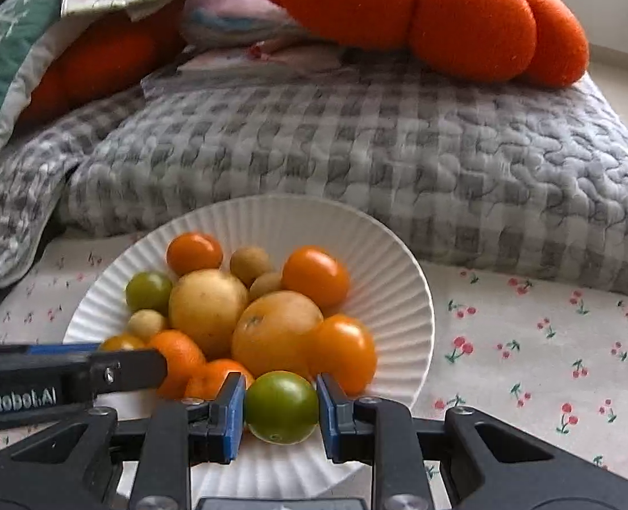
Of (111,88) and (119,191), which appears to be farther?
(111,88)

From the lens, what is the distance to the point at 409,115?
0.306 metres

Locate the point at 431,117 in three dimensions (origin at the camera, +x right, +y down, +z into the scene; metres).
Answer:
(0.089, -0.104, 0.298)

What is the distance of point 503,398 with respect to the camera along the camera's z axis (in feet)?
0.669

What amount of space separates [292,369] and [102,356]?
9.4 cm

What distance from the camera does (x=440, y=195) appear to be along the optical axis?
0.267 m

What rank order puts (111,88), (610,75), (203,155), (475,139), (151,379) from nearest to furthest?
(151,379), (475,139), (203,155), (111,88), (610,75)

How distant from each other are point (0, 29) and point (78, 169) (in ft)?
0.828

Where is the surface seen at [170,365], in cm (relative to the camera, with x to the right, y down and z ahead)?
(-7.3, 5.6, 20.0)

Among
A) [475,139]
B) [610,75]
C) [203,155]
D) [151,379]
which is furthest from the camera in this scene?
[610,75]

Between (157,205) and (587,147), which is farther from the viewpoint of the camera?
(157,205)

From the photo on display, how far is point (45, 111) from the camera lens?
46.3 cm

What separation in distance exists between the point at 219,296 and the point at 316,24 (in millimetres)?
256

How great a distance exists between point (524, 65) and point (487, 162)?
0.401ft

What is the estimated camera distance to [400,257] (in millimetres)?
231

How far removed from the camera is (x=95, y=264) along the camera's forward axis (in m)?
0.339

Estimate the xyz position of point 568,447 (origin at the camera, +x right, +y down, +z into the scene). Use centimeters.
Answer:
(13.8, 9.8, 17.7)

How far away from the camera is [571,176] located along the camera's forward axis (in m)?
0.245

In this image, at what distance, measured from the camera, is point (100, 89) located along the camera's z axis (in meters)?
0.483

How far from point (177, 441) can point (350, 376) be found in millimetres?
117

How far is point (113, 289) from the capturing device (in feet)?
0.837

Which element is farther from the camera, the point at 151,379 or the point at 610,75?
the point at 610,75

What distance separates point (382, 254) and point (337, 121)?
0.128 meters
